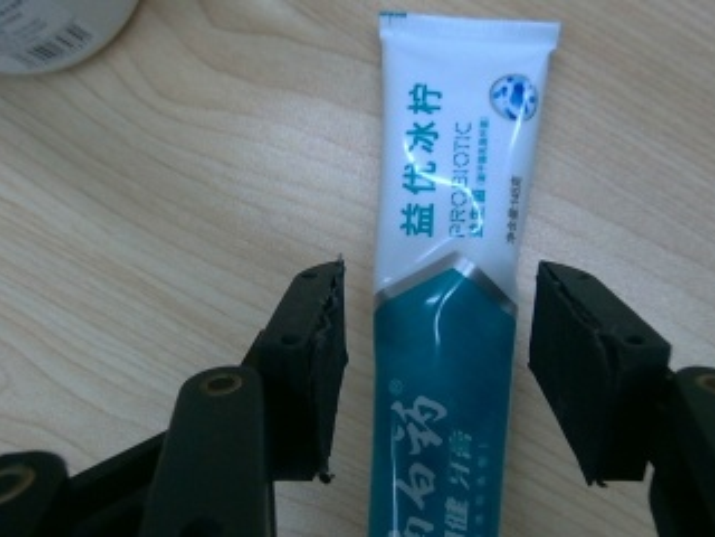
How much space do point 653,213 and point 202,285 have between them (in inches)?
4.92

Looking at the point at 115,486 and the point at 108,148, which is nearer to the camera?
the point at 115,486

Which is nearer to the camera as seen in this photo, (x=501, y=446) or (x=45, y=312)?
(x=501, y=446)

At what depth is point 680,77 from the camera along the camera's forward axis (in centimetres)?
12.3

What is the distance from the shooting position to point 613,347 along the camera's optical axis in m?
0.068

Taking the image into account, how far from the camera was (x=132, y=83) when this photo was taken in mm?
141

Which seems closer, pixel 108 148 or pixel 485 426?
pixel 485 426

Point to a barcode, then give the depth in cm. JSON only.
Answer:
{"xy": [45, 50], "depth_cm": 12.8}

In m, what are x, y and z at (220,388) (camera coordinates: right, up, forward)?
(-0.019, -0.017, 0.070)

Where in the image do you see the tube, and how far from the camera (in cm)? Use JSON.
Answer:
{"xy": [452, 224], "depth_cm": 11.4}

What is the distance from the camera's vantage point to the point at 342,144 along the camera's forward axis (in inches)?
5.28

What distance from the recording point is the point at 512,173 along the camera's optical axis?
0.374 feet

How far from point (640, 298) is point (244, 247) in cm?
10.9

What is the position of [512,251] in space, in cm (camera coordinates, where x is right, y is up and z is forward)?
(3.7, 0.4, 11.4)

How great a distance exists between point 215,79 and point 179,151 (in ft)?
0.073

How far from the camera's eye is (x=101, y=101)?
14.2 centimetres

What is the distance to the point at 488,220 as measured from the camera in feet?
0.370

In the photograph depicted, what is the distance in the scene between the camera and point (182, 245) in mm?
139
